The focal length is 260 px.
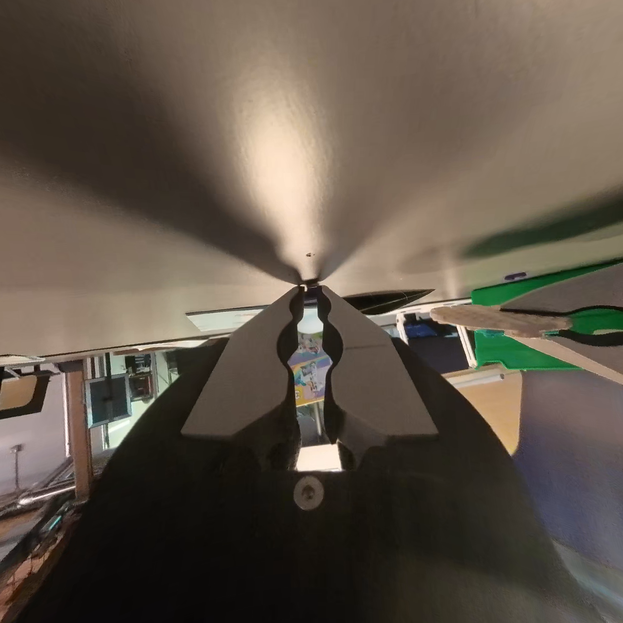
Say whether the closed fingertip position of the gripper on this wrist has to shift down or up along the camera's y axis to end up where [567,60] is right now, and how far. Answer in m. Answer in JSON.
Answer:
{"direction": "up", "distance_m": 0.020}

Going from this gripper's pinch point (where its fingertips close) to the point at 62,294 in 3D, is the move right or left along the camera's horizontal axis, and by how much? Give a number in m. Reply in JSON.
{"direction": "left", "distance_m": 0.098}

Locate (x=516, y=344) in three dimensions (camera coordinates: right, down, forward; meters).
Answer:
(0.239, 0.039, 0.305)

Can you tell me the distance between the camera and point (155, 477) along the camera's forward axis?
0.056 meters

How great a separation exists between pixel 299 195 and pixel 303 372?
41.3cm

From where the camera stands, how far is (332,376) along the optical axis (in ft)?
0.263

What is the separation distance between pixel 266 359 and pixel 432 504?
0.186 ft

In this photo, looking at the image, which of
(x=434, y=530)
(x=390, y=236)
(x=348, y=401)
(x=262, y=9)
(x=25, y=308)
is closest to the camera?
(x=262, y=9)

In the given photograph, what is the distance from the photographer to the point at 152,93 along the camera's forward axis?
3.1cm

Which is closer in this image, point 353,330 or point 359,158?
point 359,158

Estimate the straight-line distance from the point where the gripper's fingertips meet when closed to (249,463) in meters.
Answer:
0.107

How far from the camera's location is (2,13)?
0.89 inches

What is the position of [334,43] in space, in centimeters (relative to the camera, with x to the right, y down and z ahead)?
(0.2, -2.9, 2.8)

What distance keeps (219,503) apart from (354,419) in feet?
0.115

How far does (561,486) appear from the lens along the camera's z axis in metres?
1.148

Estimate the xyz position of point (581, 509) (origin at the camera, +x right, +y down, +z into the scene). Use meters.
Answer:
(1.133, 0.833, 1.098)

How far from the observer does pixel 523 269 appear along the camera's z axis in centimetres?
22.5

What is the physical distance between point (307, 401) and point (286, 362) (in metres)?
0.364

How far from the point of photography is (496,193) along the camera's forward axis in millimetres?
70

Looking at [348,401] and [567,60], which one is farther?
[348,401]

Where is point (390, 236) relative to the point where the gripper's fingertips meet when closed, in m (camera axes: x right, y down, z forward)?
(0.028, -0.013, -0.061)

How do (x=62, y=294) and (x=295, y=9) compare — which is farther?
(x=62, y=294)

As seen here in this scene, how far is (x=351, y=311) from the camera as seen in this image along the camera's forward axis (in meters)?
0.110

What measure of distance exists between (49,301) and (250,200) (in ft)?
0.375

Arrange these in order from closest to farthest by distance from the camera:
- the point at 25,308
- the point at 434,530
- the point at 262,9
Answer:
the point at 262,9 → the point at 434,530 → the point at 25,308

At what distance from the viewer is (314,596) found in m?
0.039

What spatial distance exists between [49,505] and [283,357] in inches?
232.65
